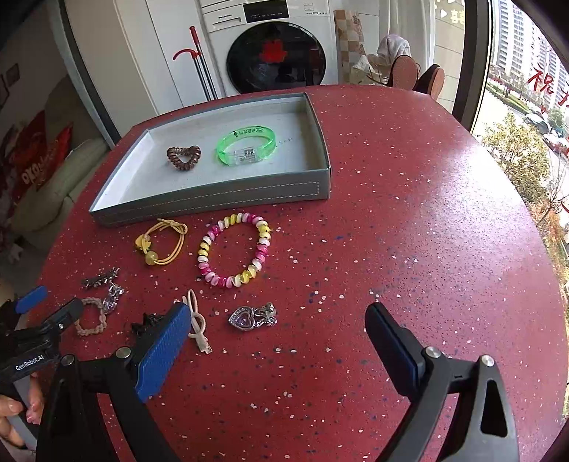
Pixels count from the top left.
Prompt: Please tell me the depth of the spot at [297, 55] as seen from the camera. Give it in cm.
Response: 87.4 cm

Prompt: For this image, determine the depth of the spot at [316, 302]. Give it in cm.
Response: 15.6 cm

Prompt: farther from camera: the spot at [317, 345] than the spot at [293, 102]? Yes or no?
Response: no

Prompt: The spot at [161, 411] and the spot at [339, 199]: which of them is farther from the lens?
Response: the spot at [339, 199]

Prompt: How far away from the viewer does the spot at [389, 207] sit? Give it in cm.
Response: 20.0 cm

